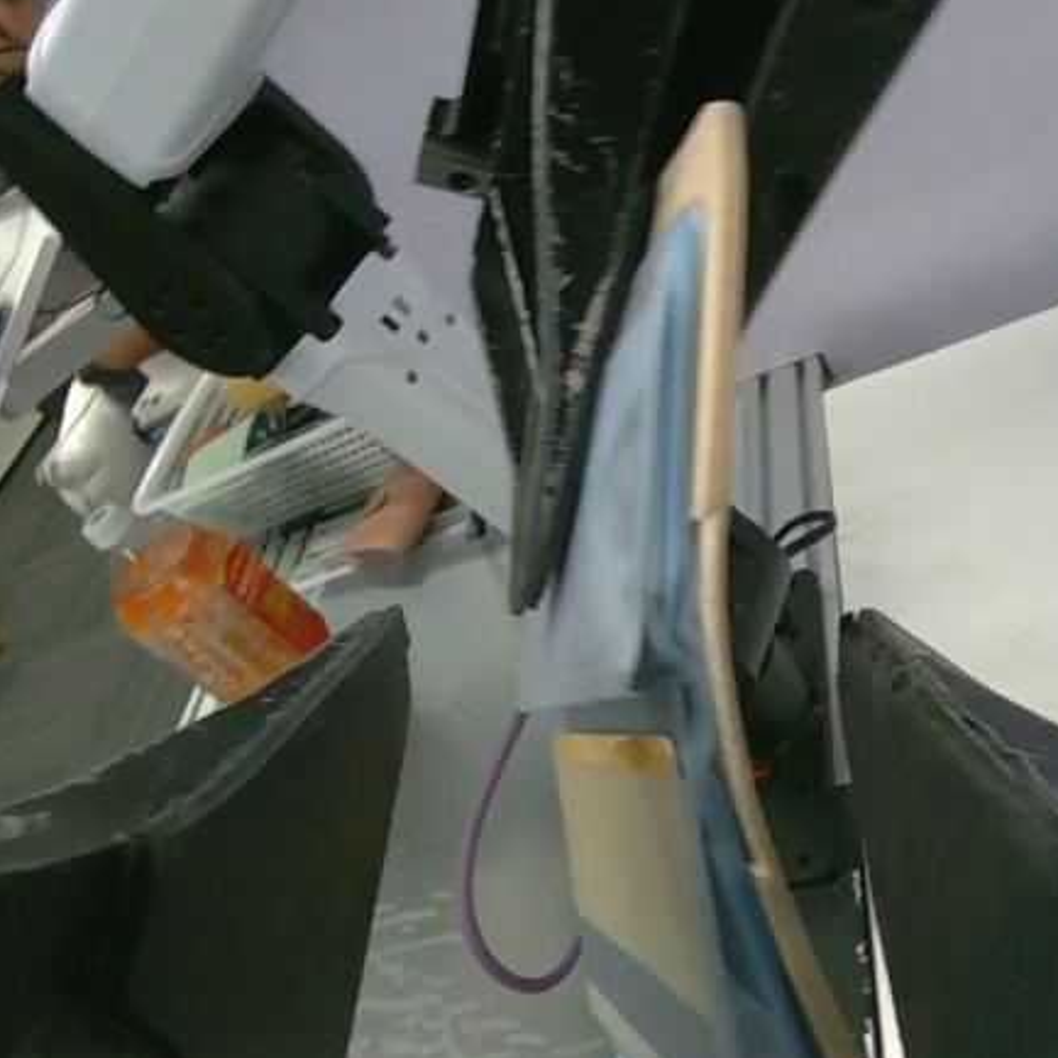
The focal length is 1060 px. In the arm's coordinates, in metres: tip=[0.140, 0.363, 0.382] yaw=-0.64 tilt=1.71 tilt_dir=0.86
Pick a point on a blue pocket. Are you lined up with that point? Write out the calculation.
Blue pocket: at (616, 580)
Spot straight below the gripper: (621, 628)
Gap right in the picture ≈ 0.002 m
Gap up in the picture ≈ 0.006 m
Picture right, in the arm's axes = (cos(yaw), sin(yaw)) = (cos(-0.64), sin(-0.64)) = (0.802, -0.597)
Picture up, in the arm's axes = (-sin(yaw), cos(yaw)) = (0.597, 0.802)
Move = gap right × picture right + gap up × picture up = 0.002 × (0.802, -0.597) + 0.006 × (0.597, 0.802) = (0.005, 0.004) m
Target = tip + move = (0.140, 0.363) + (0.005, 0.004) = (0.145, 0.367) m
Distance to move = √(0.005² + 0.004²) = 0.006 m
Lined up (within 0.02 m)? 0.006 < 0.02, so yes
